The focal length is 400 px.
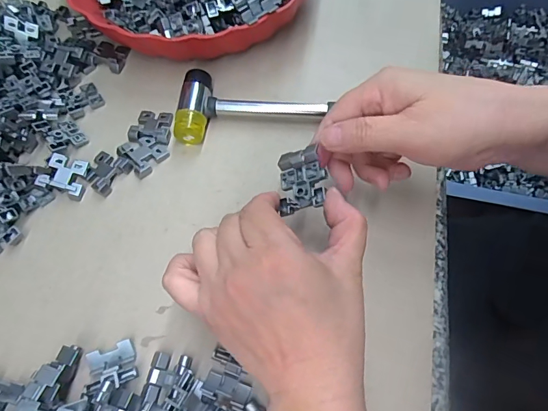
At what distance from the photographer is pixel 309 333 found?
0.19 meters

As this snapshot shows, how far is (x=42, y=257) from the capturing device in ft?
0.93

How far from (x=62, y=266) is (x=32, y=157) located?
102mm

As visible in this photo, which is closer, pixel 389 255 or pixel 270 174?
pixel 389 255

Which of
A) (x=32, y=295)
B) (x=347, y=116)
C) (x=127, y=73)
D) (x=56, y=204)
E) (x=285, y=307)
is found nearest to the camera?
(x=285, y=307)

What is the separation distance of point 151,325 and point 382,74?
211 mm

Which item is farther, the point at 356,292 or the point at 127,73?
the point at 127,73

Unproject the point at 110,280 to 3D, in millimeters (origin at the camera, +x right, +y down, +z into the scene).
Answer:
(-112, 51, 275)

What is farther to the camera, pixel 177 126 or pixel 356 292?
pixel 177 126

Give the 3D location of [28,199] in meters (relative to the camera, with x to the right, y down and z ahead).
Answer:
(-0.181, -0.005, 0.298)

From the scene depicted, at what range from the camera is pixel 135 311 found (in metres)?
0.27

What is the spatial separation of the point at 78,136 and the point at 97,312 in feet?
0.48

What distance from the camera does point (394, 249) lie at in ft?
0.92

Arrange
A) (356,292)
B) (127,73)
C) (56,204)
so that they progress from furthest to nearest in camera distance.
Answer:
(127,73)
(56,204)
(356,292)

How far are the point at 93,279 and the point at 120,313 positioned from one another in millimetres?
33

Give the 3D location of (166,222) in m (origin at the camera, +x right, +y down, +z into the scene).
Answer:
(-0.078, 0.012, 0.293)

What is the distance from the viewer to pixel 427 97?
21.6cm

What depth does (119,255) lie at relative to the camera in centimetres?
28.3

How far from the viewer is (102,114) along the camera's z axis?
0.34m

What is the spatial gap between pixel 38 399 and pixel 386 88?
0.836 ft

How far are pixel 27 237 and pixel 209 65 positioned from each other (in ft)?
0.67

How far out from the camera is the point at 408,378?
0.24m

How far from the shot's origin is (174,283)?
22.0 cm
